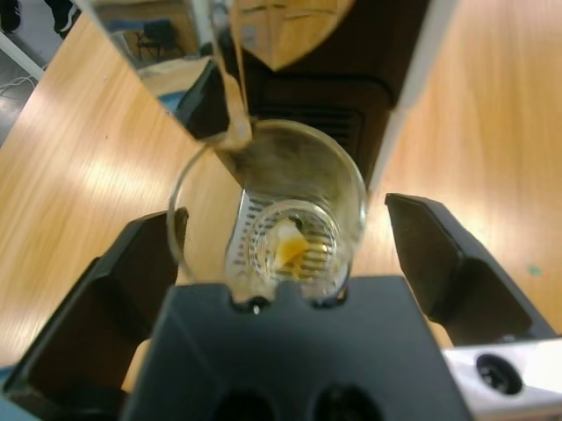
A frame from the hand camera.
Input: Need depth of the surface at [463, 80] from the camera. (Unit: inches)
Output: Depth: 8.5in.
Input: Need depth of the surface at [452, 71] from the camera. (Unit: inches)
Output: Depth: 8.7in.
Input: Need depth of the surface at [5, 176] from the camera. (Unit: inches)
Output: Depth: 10.7in.
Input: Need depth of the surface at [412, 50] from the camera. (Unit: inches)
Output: Depth: 2.6in.
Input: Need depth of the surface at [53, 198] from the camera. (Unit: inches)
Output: Depth: 9.9in.
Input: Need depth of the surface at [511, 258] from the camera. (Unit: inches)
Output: Depth: 6.7in.
